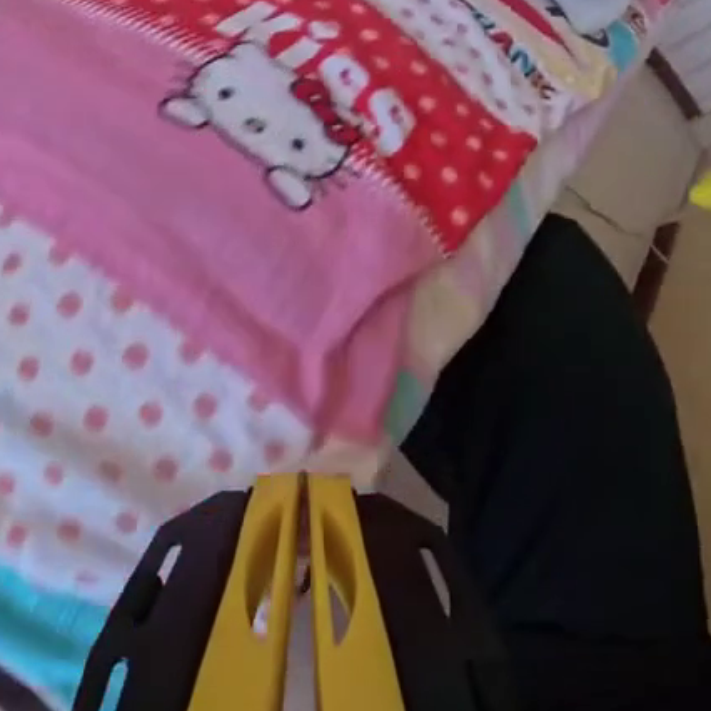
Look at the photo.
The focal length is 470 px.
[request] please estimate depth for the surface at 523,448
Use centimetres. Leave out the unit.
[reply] 28.7
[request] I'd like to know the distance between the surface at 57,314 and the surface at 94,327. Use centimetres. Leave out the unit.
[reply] 1.4
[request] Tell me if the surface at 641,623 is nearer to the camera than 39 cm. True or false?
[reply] True
